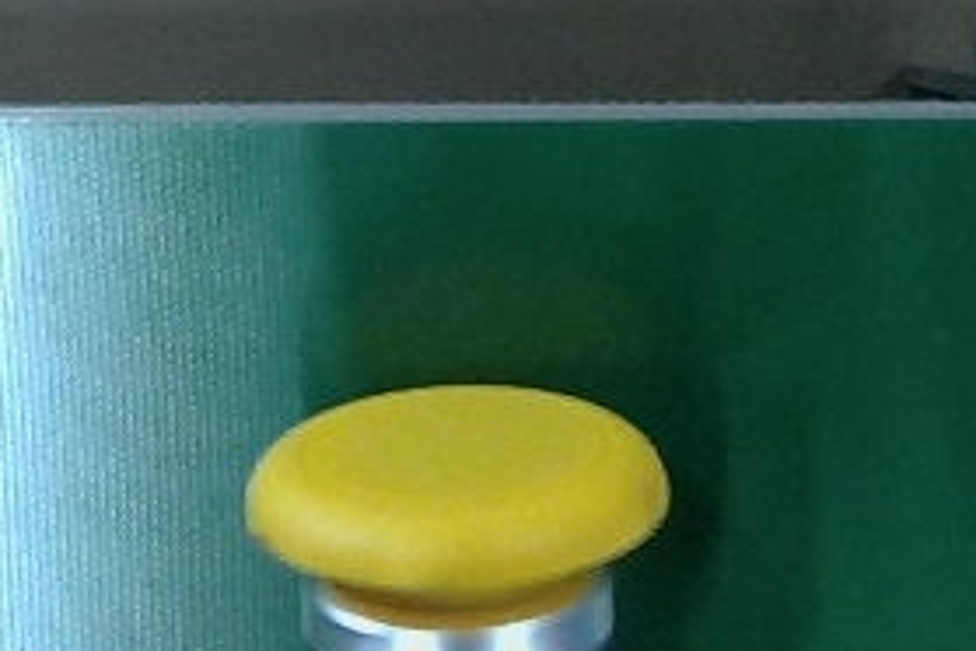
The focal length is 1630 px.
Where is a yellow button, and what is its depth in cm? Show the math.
Pixel: (442, 491)
Edges: (246, 497), (666, 497)
Size in pixels = 666 - 246 = 420 px
Physical size: about 4.2 cm
Depth = focal length * physical size / size in pixels = 1630 * 4.2 / 420 = 16.3 cm
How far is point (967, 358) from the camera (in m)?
0.170
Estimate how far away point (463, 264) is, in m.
0.174
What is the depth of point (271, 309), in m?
0.177
